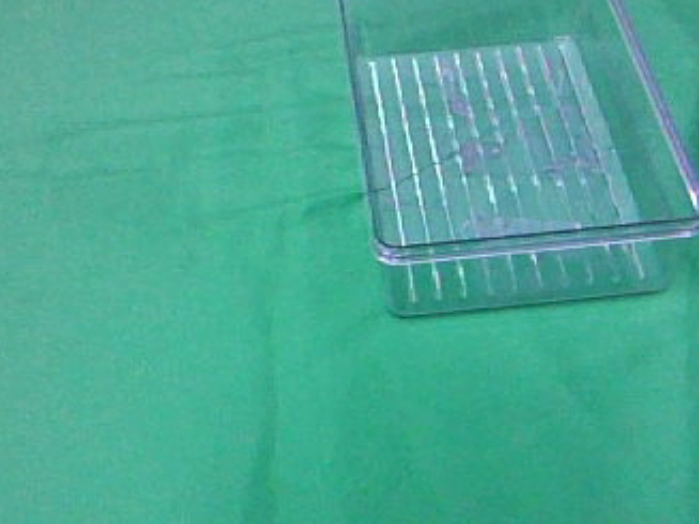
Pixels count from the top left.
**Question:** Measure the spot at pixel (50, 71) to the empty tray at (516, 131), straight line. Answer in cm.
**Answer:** 24.4

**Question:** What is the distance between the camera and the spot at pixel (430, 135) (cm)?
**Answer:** 51.4

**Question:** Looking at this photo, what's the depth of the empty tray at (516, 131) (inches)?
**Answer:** 20.2

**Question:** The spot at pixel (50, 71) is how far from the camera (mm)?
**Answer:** 556

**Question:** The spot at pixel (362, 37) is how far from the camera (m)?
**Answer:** 0.546

